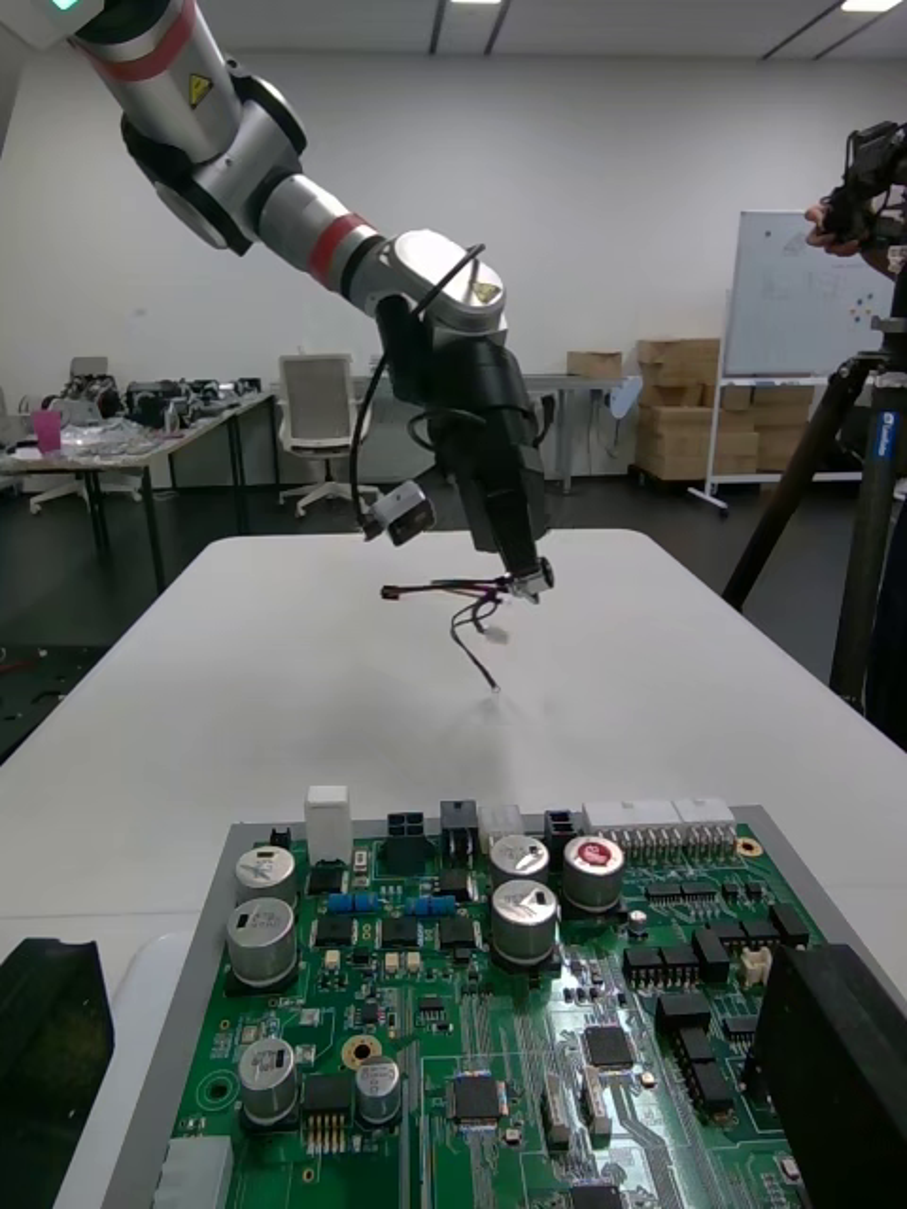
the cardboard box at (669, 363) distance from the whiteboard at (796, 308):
88.7 centimeters.
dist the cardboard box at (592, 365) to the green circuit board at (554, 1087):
502.9 centimeters.
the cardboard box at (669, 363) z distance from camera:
484.8 centimeters.
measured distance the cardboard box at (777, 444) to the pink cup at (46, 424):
427.2 centimeters.
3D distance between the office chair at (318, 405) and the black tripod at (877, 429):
362.7 centimeters.
